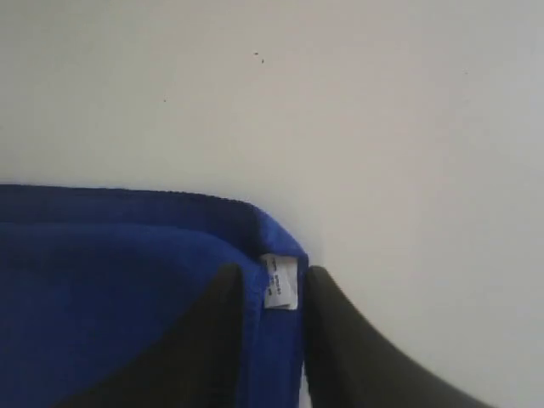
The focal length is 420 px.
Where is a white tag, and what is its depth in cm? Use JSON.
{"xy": [282, 291], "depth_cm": 20.7}
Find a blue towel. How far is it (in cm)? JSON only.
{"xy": [103, 267], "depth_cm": 23.4}
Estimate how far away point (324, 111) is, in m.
0.230
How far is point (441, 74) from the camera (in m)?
0.218
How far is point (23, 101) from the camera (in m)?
0.287
